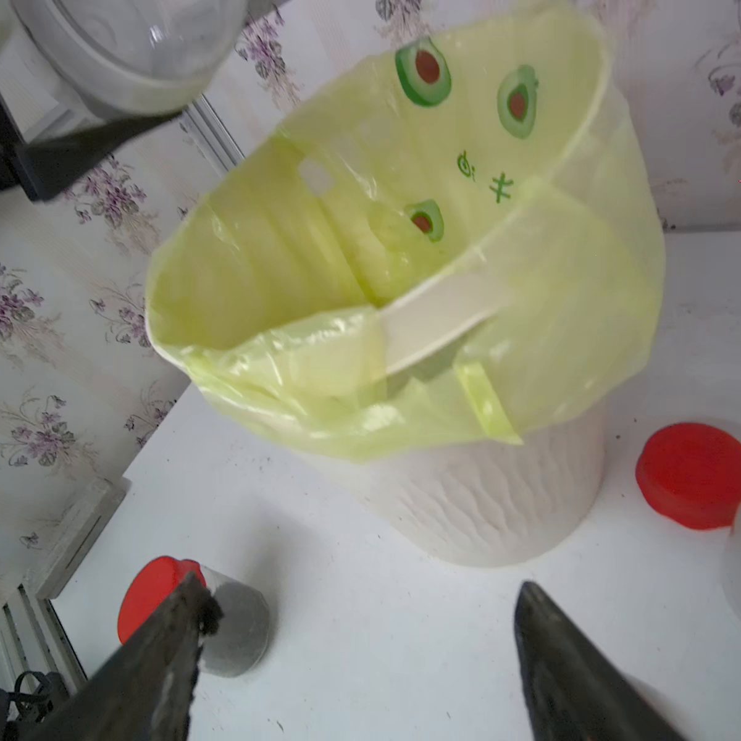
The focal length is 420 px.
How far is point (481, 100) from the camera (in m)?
0.278
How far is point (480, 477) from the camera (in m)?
0.227
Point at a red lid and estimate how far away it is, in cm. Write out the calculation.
Position in the image: (693, 474)
Opposite edges: (671, 519), (719, 429)
Span in pixels = √((719 - 671)² + (519 - 429)²) = 102 px
Real span ≈ 7.2 cm
Depth = focal length × real span / span in pixels = 420 × 7.2 / 102 = 29.6 cm
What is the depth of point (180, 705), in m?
0.087
